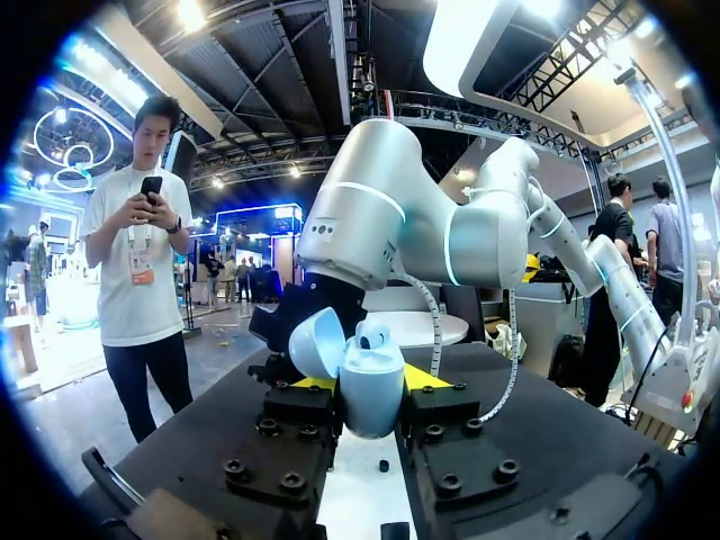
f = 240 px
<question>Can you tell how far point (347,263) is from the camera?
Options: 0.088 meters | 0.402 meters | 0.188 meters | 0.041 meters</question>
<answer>0.188 meters</answer>
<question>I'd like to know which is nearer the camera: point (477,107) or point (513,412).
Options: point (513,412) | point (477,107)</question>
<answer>point (513,412)</answer>
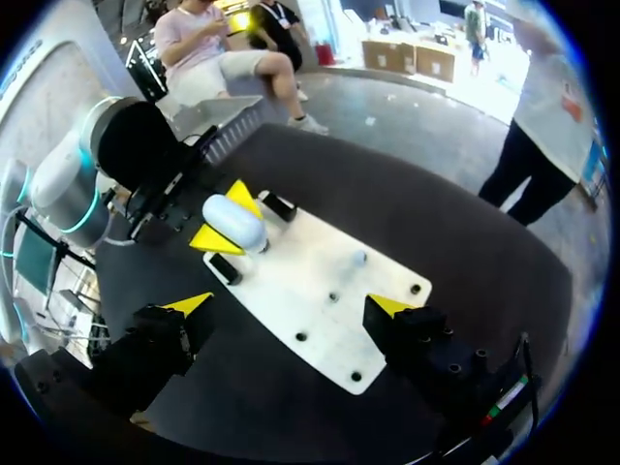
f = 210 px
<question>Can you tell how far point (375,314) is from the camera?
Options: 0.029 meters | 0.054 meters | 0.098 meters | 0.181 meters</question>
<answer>0.098 meters</answer>
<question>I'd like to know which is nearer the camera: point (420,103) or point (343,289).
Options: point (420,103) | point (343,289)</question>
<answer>point (343,289)</answer>
